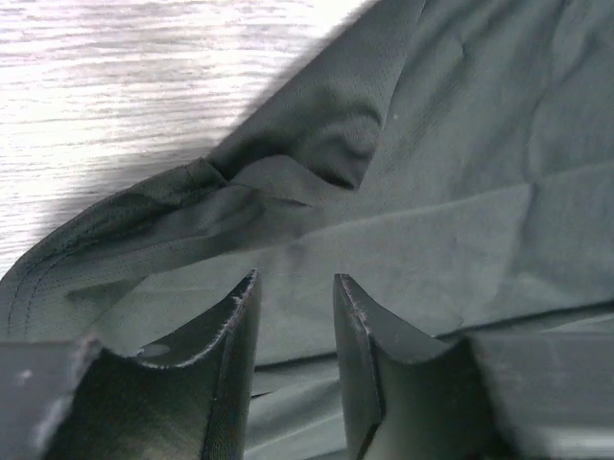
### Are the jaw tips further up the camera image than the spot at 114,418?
yes

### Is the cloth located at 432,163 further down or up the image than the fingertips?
up

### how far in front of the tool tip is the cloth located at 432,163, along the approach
5.5 cm

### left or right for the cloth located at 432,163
right

